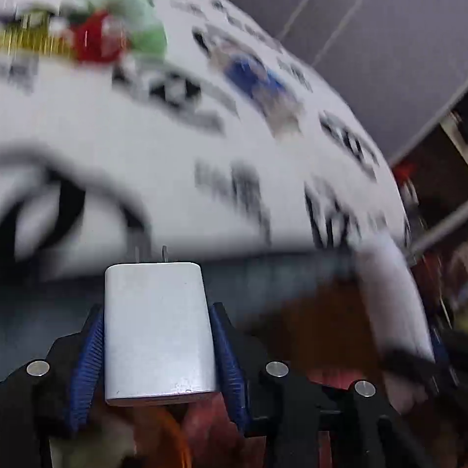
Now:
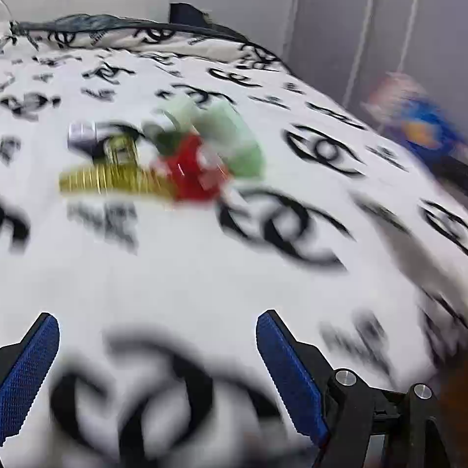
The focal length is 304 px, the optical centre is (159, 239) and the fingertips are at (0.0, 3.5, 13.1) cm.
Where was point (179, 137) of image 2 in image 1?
[91, 16]
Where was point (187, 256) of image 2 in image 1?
[76, 101]
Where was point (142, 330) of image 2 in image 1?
[24, 145]
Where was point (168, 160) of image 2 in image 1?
[75, 30]
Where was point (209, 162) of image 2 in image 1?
[111, 31]
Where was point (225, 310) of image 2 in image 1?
[102, 139]
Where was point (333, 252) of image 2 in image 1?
[215, 119]
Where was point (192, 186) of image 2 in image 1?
[92, 52]
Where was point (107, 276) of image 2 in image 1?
[4, 109]
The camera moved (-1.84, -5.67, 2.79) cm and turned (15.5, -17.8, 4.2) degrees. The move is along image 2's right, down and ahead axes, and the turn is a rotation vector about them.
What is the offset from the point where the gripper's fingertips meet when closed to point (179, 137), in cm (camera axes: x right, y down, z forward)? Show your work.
In image 1: (91, 16)
Lens distortion: too large to triangulate
Depth ≈ 30.4 cm
Right of the camera ≈ 2.1 cm
Down from the camera ≈ -10.7 cm
From the fingertips = (right, down, depth) - fingertips = (2.1, -10.7, 30.4) - (0.0, 3.5, 13.1) = (2.1, -14.2, 17.3) cm
Between the fingers? no
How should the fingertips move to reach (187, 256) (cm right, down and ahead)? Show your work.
In image 1: (76, 101)
Lens distortion: too large to triangulate
Depth ≈ 21.6 cm
Right of the camera = (x - centre x) × depth / focal length = (187 - 159) × 21.6 / 304 = 2.0 cm
Down from the camera = (y - centre y) × depth / focal length = (256 - 239) × 21.6 / 304 = 1.2 cm
From the fingertips = (right, down, depth) - fingertips = (2.0, 1.2, 21.6) - (0.0, 3.5, 13.1) = (2.0, -2.3, 8.5) cm
Between the fingers? no
